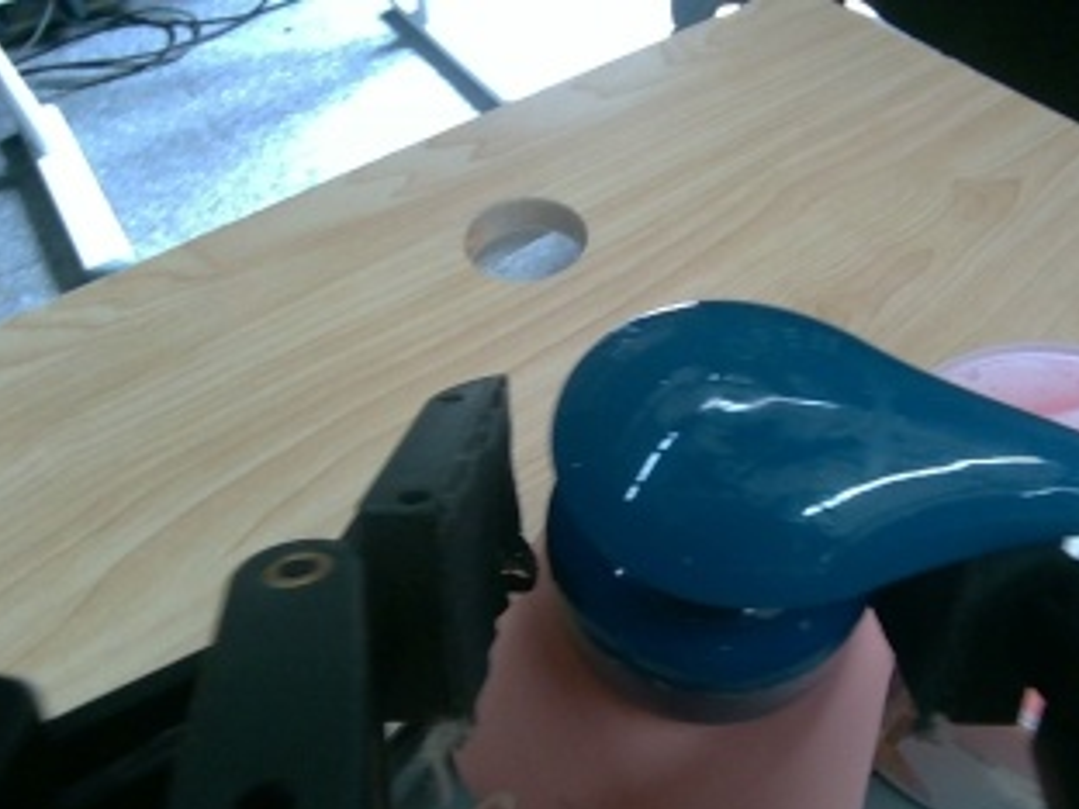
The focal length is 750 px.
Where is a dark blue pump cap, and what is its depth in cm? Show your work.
Location: (790, 475)
Opposite edges: (730, 302), (867, 593)
Size in pixels = √((867 - 730)² + (593 - 302)²) = 322 px
Real size ≈ 3.5 cm
Depth = focal length × real size / size in pixels = 750 × 3.5 / 322 = 8.2 cm
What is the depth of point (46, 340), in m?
0.272
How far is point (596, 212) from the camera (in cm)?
31.3
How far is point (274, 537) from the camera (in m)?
0.226
